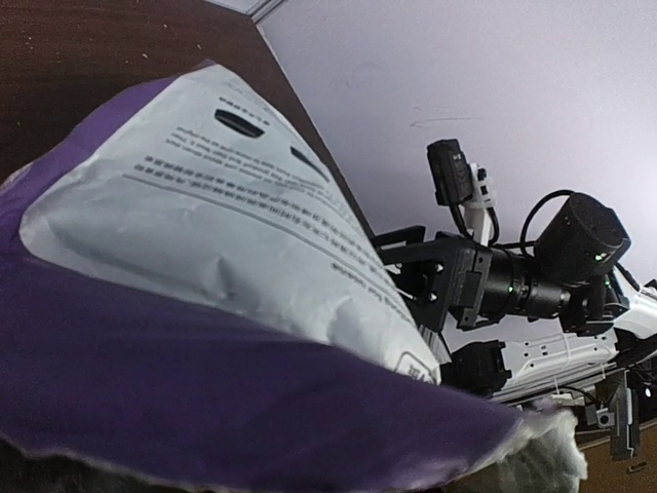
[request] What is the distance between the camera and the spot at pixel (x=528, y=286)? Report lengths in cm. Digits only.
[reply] 25.9
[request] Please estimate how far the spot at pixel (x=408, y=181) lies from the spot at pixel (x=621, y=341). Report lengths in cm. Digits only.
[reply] 46.8
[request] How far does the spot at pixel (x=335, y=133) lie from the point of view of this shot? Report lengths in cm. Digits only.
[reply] 65.0
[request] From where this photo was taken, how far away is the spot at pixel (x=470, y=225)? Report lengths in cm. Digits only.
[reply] 26.3
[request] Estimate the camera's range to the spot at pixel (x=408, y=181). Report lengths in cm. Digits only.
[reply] 63.7
